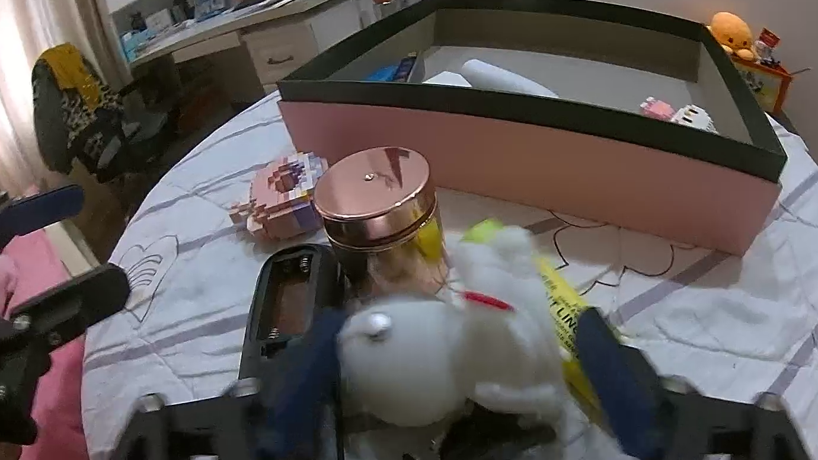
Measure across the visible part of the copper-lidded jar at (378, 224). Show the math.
Physical size ≈ 4.1 cm
Opposite edges: (327, 234), (439, 214)
Size in the image = sqrt((439 - 327)^2 + (234 - 214)^2) = 114 px
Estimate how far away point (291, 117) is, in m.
0.209
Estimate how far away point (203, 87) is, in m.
1.830
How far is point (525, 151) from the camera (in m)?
0.159
